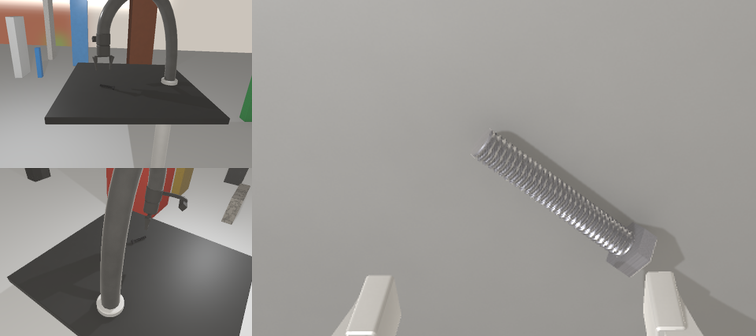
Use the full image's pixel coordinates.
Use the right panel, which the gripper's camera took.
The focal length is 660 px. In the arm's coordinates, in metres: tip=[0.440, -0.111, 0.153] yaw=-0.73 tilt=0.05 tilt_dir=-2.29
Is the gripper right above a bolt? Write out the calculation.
Bolt: pixel (568, 203)
Going straight down, the gripper lands at: (531, 121)
Gap right in the picture ≈ 0.013 m
Gap up in the picture ≈ -0.026 m
Picture right, in the arm's axes = (cos(yaw), sin(yaw)) = (cos(-0.73), sin(-0.73)) = (0.745, -0.667)
Picture up, in the arm's axes = (-sin(yaw), cos(yaw)) = (0.667, 0.745)
Move = gap right × picture right + gap up × picture up = 0.013 × (0.745, -0.667) + (-0.026) × (0.667, 0.745) = (-0.008, -0.028) m
Target = tip + move = (0.440, -0.111) + (-0.008, -0.028) = (0.432, -0.139) m
Distance to move = √((-0.008)² + (-0.028)²) = 0.029 m
Lined up (within 0.02 m)? 0.029 ≥ 0.02, so no
